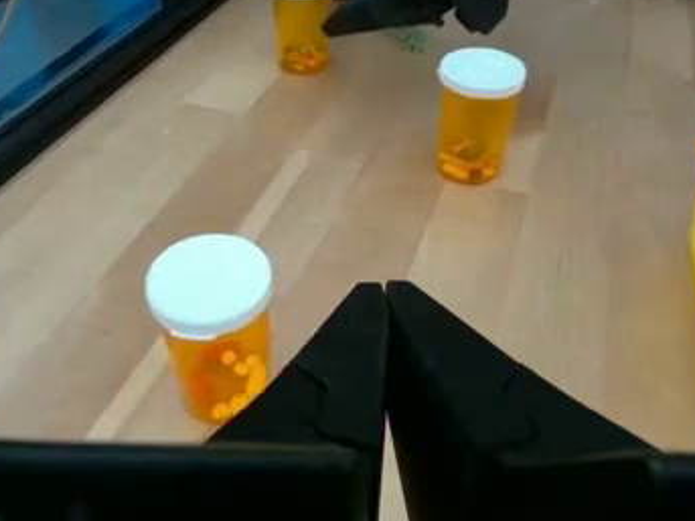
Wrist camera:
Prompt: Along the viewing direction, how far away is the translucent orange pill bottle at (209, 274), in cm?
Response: 24.6 cm

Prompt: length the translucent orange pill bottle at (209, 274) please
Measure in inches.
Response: 3.0 in

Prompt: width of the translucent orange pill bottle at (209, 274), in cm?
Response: 3.9 cm

